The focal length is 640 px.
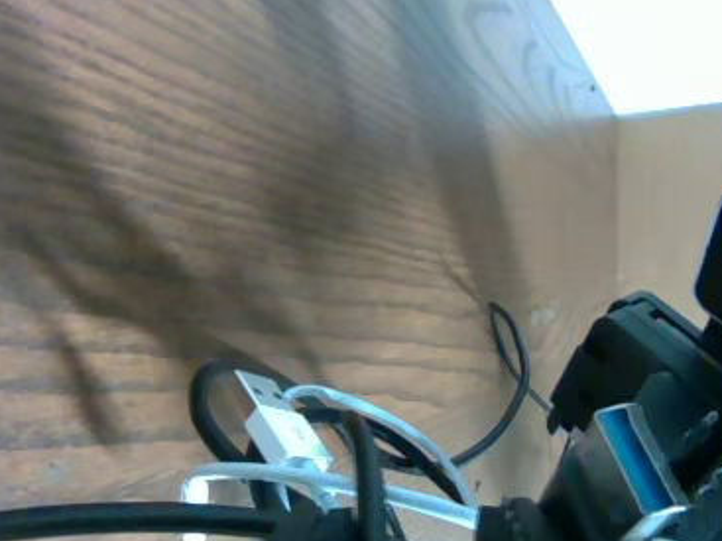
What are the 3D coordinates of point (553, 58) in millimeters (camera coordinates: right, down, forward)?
(200, -220, 657)

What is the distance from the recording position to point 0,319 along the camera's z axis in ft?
0.486

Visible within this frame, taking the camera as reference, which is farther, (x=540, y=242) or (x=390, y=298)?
(x=540, y=242)

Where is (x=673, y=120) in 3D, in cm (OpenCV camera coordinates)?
(48.8, -23.4, 97.0)

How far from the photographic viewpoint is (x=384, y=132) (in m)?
0.318

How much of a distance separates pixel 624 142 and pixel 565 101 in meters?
0.366

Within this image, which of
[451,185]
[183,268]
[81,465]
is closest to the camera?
[81,465]

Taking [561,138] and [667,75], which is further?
[667,75]

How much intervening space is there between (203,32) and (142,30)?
0.026 metres

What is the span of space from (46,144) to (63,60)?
0.023 meters

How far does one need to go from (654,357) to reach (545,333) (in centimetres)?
43.3

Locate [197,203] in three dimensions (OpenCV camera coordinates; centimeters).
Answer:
(-5.0, -2.0, 20.4)

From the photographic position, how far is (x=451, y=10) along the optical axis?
0.403 m

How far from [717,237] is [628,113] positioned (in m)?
0.957

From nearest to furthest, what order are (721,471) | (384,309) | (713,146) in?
(721,471) < (384,309) < (713,146)

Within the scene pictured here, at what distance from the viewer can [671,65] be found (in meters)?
0.822

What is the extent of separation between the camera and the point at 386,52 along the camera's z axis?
0.323 meters

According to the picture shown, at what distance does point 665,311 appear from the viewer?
0.183 meters

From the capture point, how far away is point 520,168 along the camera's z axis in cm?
53.0

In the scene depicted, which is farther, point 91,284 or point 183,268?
point 183,268

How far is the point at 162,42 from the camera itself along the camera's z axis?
0.637ft

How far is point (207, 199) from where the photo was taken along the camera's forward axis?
0.208 meters

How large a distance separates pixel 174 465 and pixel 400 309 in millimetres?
160
